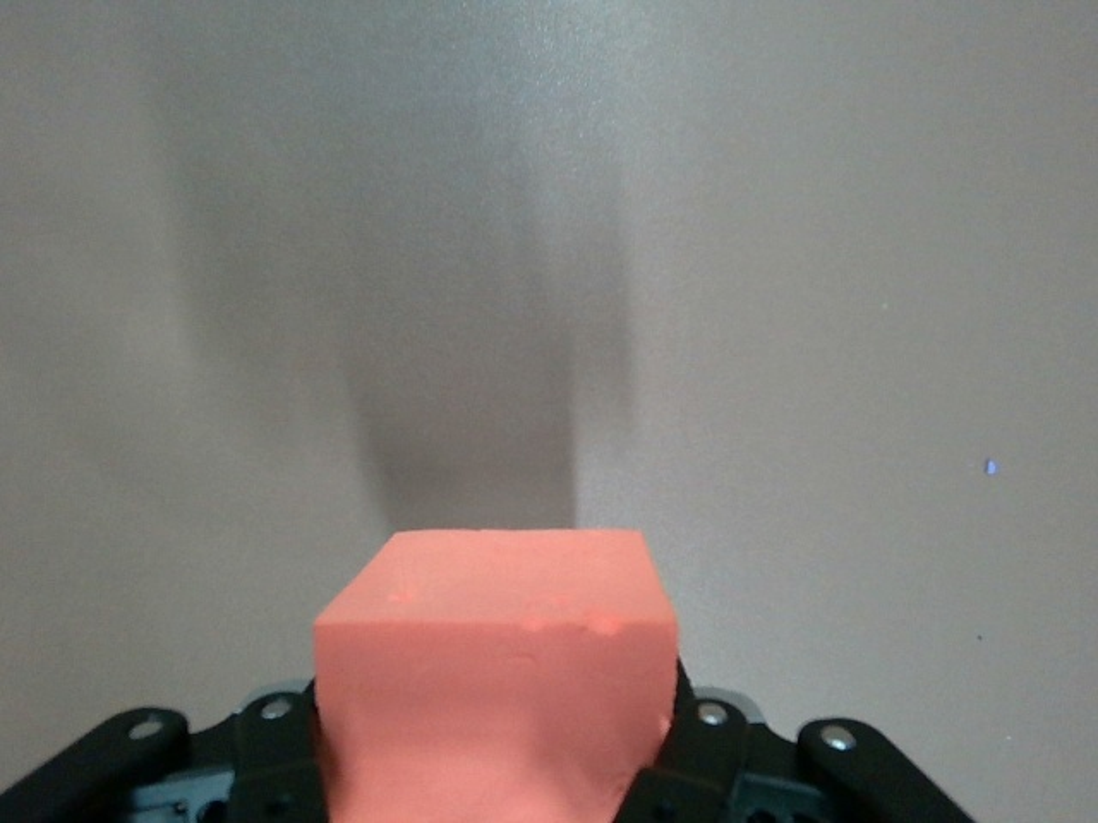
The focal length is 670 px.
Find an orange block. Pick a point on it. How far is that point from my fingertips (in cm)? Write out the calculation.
Where the fingertips would meet: pixel (512, 670), depth ~ 16.4 cm
Orange block: pixel (498, 664), depth ~ 11.2 cm
Ahead = object depth - fingertip depth = 11.2 - 16.4 = -5.2 cm
Right of the fingertips ~ 0.1 cm
Down from the fingertips ~ -2.1 cm
Straight-line distance = sqrt(ahead**2 + right**2 + down**2) = sqrt((-5.2)**2 + 0.1**2 + (-2.1)**2) = 5.6 cm
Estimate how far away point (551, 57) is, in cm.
21.7
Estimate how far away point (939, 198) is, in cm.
22.8
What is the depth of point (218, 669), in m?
0.238
